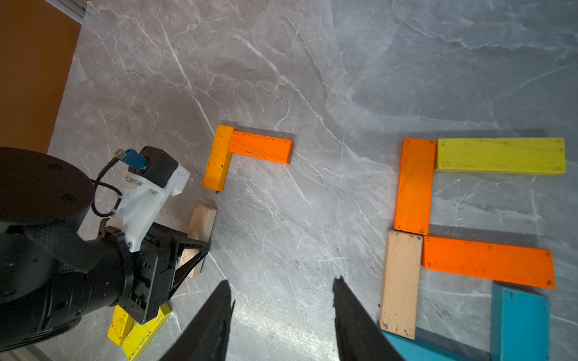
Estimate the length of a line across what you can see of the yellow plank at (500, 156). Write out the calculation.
Physical span ≈ 3.1 cm
Opposite edges: (500, 138), (500, 172)
Apparent span = 172 − 138 = 34 px
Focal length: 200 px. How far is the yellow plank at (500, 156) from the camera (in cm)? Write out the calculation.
Depth = focal length × physical span ÷ apparent span = 200 × 3.1 ÷ 34 = 18.2 cm
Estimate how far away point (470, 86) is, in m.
0.216
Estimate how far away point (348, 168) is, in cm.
24.5
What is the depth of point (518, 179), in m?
0.192
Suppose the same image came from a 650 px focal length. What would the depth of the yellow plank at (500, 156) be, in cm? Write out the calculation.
Depth = focal length × physical span ÷ apparent span = 650 × 3.1 ÷ 34 = 59.3 cm
